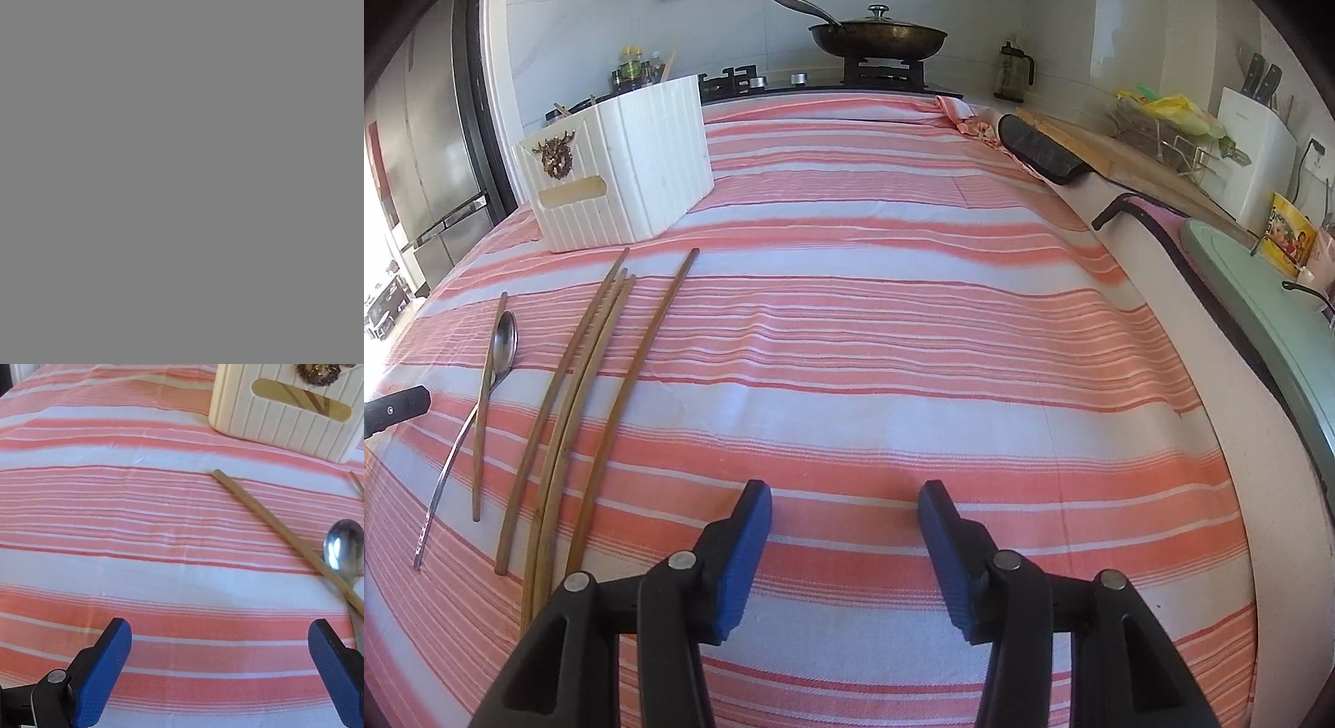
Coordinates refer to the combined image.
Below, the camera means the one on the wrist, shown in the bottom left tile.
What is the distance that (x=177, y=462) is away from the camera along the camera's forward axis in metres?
0.20

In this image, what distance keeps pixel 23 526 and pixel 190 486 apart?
12.4 cm

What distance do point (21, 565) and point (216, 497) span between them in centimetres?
13.9

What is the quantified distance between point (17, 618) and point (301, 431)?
0.872 ft

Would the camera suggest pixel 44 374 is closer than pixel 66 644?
No

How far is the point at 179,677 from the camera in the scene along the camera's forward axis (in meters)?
0.11

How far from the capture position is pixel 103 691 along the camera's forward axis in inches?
3.20

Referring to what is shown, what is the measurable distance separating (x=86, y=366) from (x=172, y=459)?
34.2cm

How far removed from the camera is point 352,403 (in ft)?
0.57

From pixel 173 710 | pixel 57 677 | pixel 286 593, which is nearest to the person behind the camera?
pixel 57 677

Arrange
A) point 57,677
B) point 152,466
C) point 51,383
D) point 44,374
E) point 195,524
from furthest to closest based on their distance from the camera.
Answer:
point 44,374 → point 51,383 → point 152,466 → point 195,524 → point 57,677

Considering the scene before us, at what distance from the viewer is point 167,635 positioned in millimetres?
126

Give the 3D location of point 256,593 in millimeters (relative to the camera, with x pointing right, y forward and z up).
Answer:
(41, 142, -27)

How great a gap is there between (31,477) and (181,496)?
0.415 feet

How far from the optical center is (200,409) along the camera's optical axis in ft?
0.87

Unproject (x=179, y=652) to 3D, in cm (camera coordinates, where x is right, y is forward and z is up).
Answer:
(-0.2, 12.1, -5.1)

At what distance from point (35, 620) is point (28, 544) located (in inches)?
2.08

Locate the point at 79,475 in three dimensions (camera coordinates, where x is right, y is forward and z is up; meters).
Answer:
(-0.081, 0.191, 0.055)

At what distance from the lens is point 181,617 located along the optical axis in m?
0.13

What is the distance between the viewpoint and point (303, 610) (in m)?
0.14

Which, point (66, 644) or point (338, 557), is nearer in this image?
point (66, 644)

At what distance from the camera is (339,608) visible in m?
0.14

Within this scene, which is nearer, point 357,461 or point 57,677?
point 57,677
